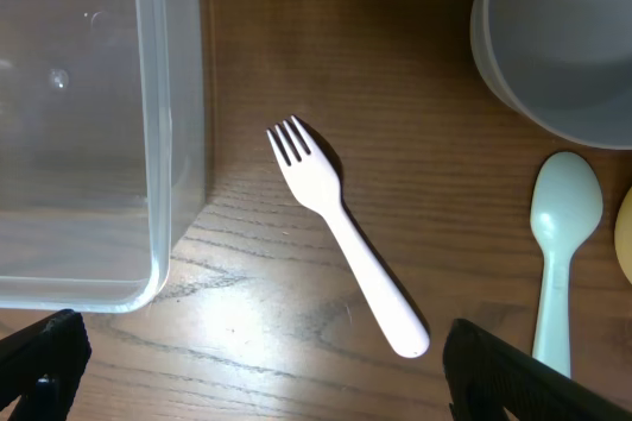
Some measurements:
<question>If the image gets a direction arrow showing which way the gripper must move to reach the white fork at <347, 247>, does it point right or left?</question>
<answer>Right</answer>
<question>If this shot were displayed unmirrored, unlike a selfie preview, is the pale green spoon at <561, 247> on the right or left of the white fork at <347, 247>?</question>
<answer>Right</answer>
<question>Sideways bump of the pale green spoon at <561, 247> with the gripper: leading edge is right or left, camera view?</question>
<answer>Right</answer>
